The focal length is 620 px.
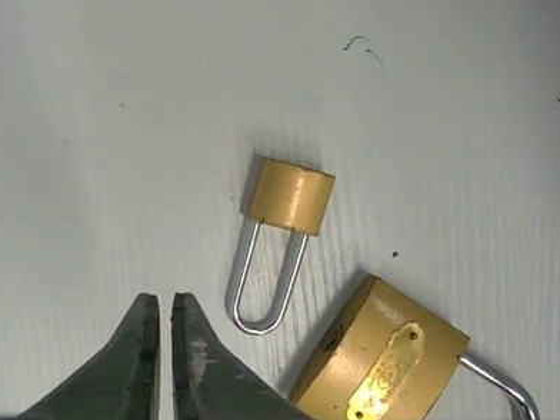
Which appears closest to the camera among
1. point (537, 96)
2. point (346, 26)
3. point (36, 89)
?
point (36, 89)

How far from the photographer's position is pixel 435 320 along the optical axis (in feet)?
0.879

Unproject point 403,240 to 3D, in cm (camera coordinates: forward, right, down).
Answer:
(27.7, 5.1, 1.3)

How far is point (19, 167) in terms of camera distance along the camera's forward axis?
237mm

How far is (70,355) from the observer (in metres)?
0.247

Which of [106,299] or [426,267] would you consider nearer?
[106,299]

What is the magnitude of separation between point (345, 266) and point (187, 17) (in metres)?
0.122

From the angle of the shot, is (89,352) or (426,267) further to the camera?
(426,267)

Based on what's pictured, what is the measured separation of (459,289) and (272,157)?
3.98 inches

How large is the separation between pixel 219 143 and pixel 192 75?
0.098 feet

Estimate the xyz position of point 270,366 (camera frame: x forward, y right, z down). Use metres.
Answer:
(0.268, -0.005, 0.068)

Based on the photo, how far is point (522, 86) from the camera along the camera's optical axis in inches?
11.14

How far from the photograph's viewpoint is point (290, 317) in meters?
0.268

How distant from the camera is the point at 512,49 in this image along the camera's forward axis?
0.281m

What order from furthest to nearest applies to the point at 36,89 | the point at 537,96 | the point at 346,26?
the point at 537,96, the point at 346,26, the point at 36,89

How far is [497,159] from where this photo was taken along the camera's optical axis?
0.283 metres

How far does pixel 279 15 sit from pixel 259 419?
208 millimetres

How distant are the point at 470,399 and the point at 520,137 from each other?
0.117 m

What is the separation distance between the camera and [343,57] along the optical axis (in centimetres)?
26.4

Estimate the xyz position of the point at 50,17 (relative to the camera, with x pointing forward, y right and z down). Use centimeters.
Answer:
(23.5, -9.1, -7.7)

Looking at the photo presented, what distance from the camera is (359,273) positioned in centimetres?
27.3

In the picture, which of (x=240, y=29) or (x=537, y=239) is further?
(x=537, y=239)

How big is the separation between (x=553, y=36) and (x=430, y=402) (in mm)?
162
